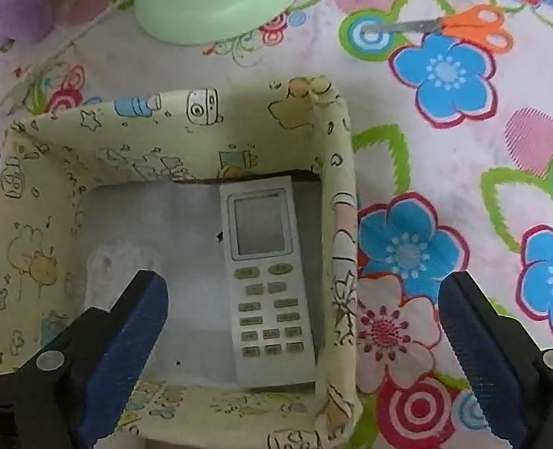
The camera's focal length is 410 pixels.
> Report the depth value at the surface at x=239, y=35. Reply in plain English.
Relative to the camera, the surface at x=239, y=35 sits at a depth of 12.2 inches.
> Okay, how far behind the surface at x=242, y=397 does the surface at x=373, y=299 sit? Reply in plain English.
From the viewpoint, the surface at x=373, y=299 is farther than the surface at x=242, y=397 by approximately 1.9 inches.
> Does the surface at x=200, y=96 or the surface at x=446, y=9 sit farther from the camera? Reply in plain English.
Seen from the camera, of the surface at x=200, y=96 and the surface at x=446, y=9 the further one is the surface at x=446, y=9.
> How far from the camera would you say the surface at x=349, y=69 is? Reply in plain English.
From the lens, the surface at x=349, y=69 is about 11.2 inches away.
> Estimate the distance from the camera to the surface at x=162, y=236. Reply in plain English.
The distance between the lens and the surface at x=162, y=236 is 10.5 inches.
